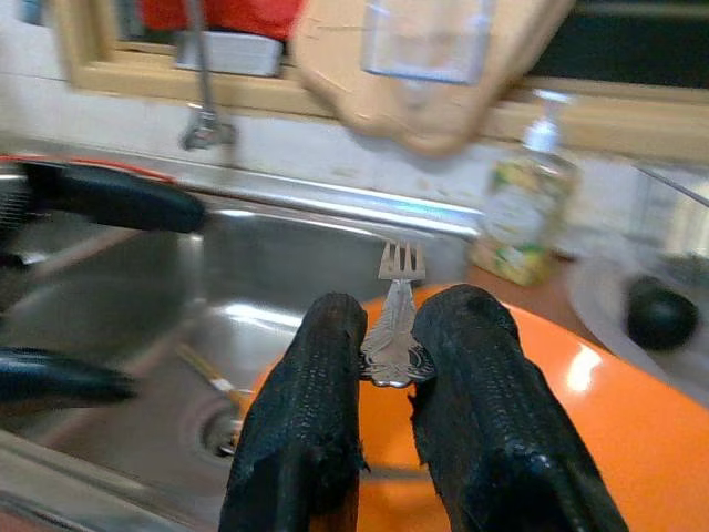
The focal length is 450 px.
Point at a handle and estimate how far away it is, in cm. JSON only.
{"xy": [112, 196], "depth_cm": 17.9}
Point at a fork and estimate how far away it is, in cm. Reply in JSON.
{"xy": [394, 360], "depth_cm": 9.2}
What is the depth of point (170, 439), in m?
0.43
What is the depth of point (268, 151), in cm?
62.0
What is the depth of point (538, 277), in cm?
43.9
